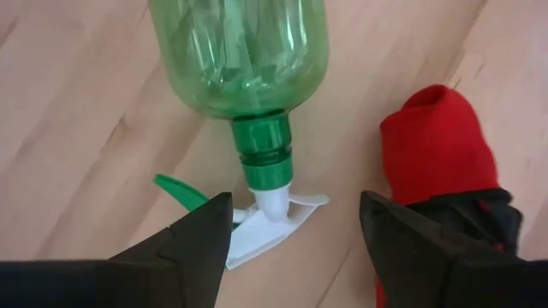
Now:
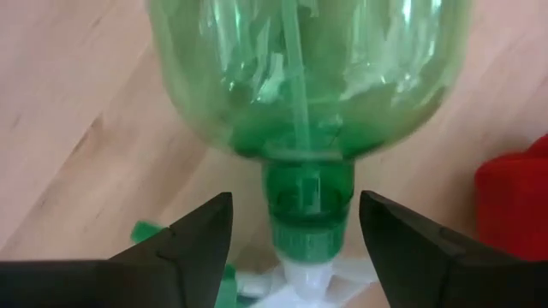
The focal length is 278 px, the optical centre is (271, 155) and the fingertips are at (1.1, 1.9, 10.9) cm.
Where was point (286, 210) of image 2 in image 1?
[249, 154]
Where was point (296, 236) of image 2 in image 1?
[257, 171]
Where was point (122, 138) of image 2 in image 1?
[139, 128]
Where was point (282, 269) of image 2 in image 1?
[255, 200]
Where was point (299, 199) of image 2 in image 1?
[256, 143]
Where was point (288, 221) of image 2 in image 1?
[251, 162]
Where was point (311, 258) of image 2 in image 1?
[270, 186]
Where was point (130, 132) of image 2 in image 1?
[145, 123]
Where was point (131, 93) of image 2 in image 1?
[144, 97]
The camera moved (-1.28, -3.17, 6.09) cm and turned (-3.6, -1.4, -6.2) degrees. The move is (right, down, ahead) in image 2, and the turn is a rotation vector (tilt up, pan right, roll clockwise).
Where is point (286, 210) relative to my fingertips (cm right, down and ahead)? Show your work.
In image 1: (249, 154)
Lens distortion: small
With the camera's turn undone = (249, 154) rotated by (3.6, 1.4, 6.2) degrees = (257, 135)
Disparity in y = 135 − 210 = -75 px
Pixels from centre = 135 − 155 = -20 px
Depth = (focal length × move down − pixels from centre × move ahead) ÷ disparity = (278 × (-3.17) − (-20) × 6.09) ÷ (-75) = (-881.26 − (-121.8)) ÷ (-75) = -759.46 ÷ (-75) = 10.1 cm
Right of the camera = (x − centre x) × depth ÷ focal length = (286 − 271) × 10.1 ÷ 278 = 0.5 cm
Down from the camera = (y − centre y) × depth ÷ focal length = (210 − 155) × 10.1 ÷ 278 = 2.0 cm
Offset = (right, down, depth) − fingertips = (0.5, 2.0, 10.1) − (1.1, 1.9, 10.9) = (-0.6, 0.1, -0.8) cm
If I closed now, would that point be between the fingertips? yes
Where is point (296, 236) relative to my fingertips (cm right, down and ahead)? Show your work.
In image 1: (257, 171)
Lens distortion: small
With the camera's turn undone = (257, 171) rotated by (3.6, 1.4, 6.2) degrees = (263, 152)
Disparity in y = 152 − 236 = -84 px
Pixels from centre = 152 − 155 = -3 px
Depth = (focal length × move down − pixels from centre × move ahead) ÷ disparity = (278 × (-3.17) − (-3) × 6.09) ÷ (-84) = (-881.26 − (-18.27)) ÷ (-84) = -862.99 ÷ (-84) = 10.3 cm
Right of the camera = (x − centre x) × depth ÷ focal length = (296 − 271) × 10.3 ÷ 278 = 0.9 cm
Down from the camera = (y − centre y) × depth ÷ focal length = (236 − 155) × 10.3 ÷ 278 = 3.0 cm
Offset = (right, down, depth) − fingertips = (0.9, 3.0, 10.3) − (1.1, 1.9, 10.9) = (-0.2, 1.1, -0.6) cm
If I closed now, would that point be between the fingertips? yes
